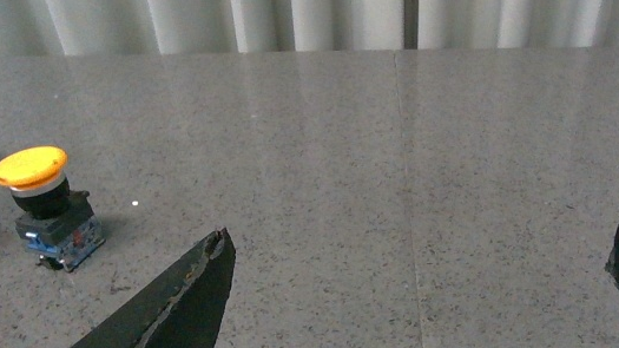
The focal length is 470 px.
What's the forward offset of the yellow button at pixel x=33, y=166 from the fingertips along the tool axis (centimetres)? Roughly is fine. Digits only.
16
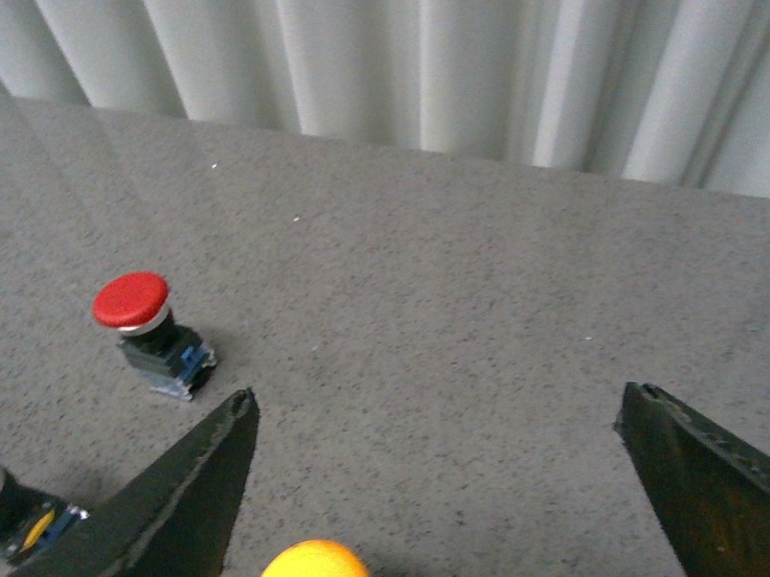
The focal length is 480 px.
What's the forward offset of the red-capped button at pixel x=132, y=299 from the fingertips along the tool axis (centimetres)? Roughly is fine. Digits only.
14
